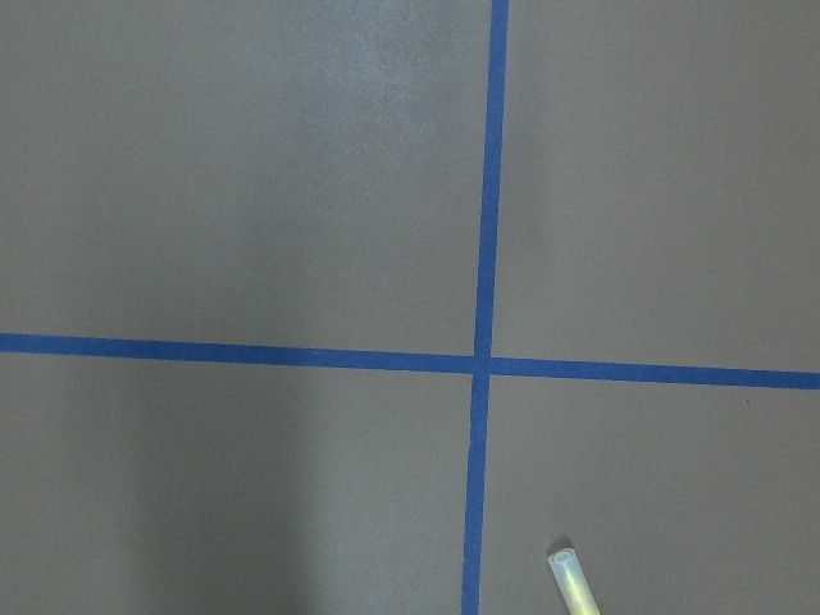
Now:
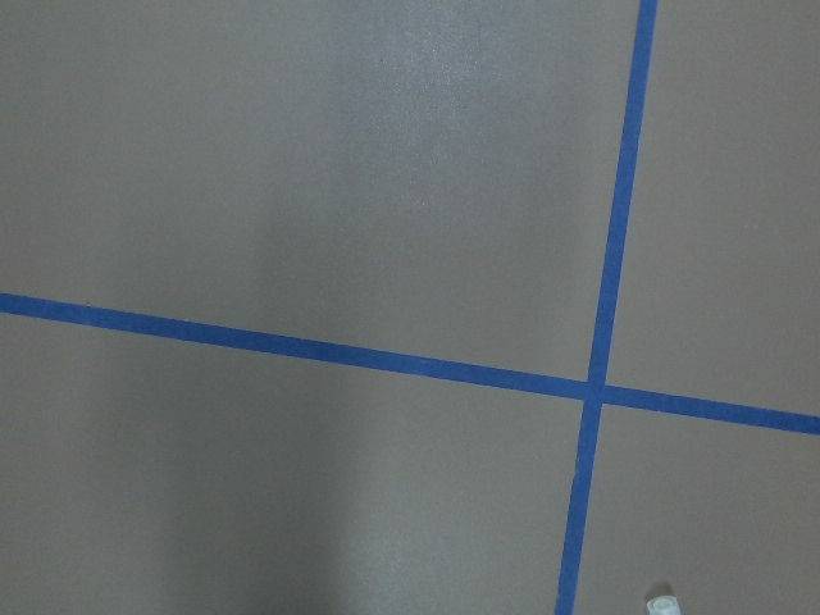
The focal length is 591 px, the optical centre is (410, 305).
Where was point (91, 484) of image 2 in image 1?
[8, 501]
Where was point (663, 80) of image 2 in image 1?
[520, 63]
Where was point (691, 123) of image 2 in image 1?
[551, 102]
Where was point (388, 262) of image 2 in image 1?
[274, 261]
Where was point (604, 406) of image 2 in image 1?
[491, 377]
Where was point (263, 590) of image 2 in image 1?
[184, 583]
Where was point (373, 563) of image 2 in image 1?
[287, 546]
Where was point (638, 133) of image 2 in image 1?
[501, 117]
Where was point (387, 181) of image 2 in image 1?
[265, 184]
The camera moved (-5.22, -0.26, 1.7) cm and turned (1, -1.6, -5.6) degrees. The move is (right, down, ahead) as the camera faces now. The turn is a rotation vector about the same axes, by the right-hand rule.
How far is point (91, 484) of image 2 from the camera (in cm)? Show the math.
In image 1: (8, 501)
Lens distortion: small
Without the rotation = (8, 501) rotated by (-1, 1.6, 5.6) degrees = (12, 470)
Parallax in x = 12 - 91 = -79 px
Pixels from centre = 12 - 410 = -398 px
Depth = (focal length * move right - pixels from centre * move ahead) / parallax = (591 * (-5.22) - (-398) * 1.7) / (-79) = (-3085.02 - (-676.6)) / (-79) = -2408.42 / (-79) = 30.5 cm
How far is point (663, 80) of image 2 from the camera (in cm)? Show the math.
In image 1: (520, 63)
Lens distortion: small
Without the rotation = (520, 63) rotated by (-1, 1.6, 5.6) degrees = (559, 86)
Parallax in x = 559 - 663 = -104 px
Pixels from centre = 559 - 410 = 149 px
Depth = (focal length * move right - pixels from centre * move ahead) / parallax = (591 * (-5.22) - 149 * 1.7) / (-104) = (-3085.02 - 253.3) / (-104) = -3338.32 / (-104) = 32.1 cm
